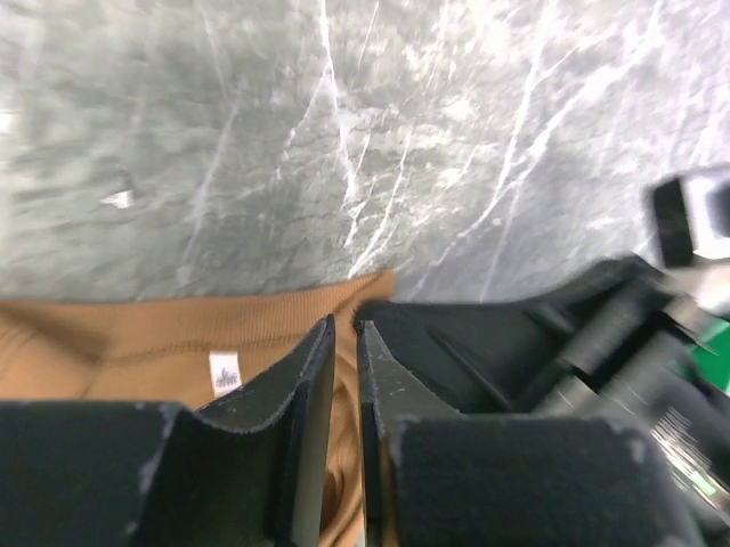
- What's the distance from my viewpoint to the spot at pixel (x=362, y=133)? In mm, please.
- 194mm
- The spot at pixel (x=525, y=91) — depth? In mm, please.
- 250mm
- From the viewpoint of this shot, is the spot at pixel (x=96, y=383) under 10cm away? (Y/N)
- N
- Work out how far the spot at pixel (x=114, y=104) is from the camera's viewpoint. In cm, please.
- 13.7cm
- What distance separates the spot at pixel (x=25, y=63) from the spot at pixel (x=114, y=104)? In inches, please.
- 0.9in
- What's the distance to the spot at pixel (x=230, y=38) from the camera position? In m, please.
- 0.151m
